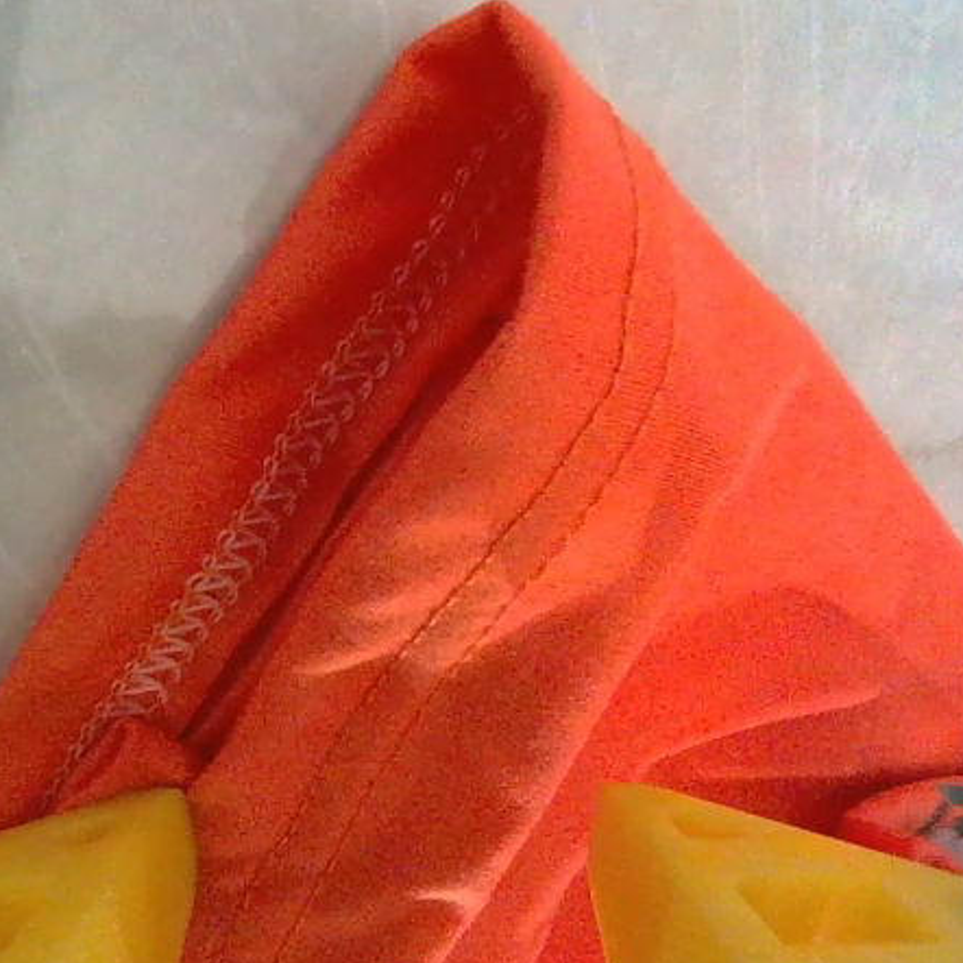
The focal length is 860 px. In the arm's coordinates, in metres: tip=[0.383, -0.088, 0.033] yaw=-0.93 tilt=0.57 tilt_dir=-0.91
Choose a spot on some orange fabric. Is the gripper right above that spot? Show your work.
Orange fabric: at (528, 526)
Going straight down, the gripper lands at: (389, 829)
Gap right in the image ≈ 0.015 m
Gap up in the image ≈ 0.034 m
Image right, in the arm's axes = (cos(yaw), sin(yaw)) = (cos(-0.93), sin(-0.93)) = (0.598, -0.802)
Image up, in the arm's axes = (-sin(yaw), cos(yaw)) = (0.802, 0.598)
Move = gap right * image right + gap up * image up = 0.015 * (0.598, -0.802) + 0.034 * (0.802, 0.598) = (0.036, 0.008) m
Goal = tip + move = (0.383, -0.088) + (0.036, 0.008) = (0.419, -0.080) m
Distance to move = sqrt(0.036^2 + 0.008^2) = 0.037 m
Lined up (within 0.02 m)? 0.037 >= 0.02, so no
